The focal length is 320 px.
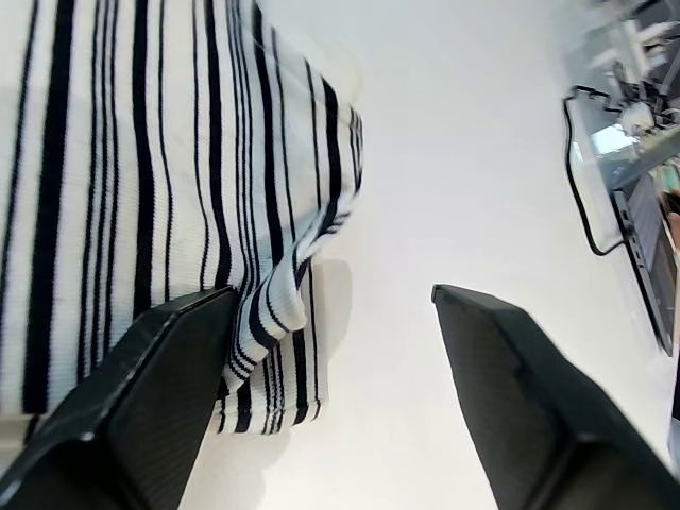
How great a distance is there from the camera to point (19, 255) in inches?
2.77

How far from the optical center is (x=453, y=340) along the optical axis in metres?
0.090

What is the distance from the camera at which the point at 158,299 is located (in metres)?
0.089

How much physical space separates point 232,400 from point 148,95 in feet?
0.313

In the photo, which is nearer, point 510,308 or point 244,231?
point 510,308

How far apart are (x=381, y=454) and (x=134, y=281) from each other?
11.2 centimetres

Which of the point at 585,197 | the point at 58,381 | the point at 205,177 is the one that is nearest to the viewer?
the point at 58,381

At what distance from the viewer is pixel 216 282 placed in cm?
9.8

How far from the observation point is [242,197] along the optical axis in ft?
0.366

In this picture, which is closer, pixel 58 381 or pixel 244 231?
pixel 58 381

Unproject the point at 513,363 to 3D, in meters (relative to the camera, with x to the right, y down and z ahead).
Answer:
(0.033, 0.017, 0.060)

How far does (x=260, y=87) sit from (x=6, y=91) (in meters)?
0.075

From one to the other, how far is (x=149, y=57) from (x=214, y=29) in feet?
0.099

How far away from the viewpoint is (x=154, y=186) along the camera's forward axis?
9.4cm

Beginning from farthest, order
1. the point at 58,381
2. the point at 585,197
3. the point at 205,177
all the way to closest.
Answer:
the point at 585,197 → the point at 205,177 → the point at 58,381

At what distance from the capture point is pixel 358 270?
141 mm

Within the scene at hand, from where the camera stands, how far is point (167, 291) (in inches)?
3.59

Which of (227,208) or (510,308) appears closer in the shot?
(510,308)

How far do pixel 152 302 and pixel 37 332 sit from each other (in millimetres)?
24

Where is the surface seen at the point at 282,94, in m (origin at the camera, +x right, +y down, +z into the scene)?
(-0.022, -0.071, 0.128)

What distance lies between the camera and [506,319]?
6.7 centimetres

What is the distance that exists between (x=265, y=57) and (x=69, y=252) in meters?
0.100

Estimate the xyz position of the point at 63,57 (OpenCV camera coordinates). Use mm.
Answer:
(-72, -56, 82)
